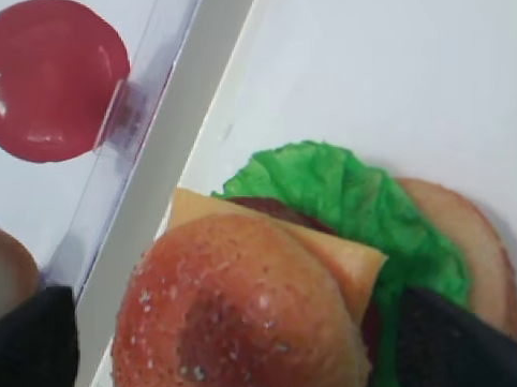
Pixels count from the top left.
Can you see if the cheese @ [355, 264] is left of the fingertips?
No
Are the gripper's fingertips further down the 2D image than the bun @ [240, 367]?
No
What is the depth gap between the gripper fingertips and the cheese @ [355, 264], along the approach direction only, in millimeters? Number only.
23
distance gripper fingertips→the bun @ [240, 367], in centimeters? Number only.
1.6
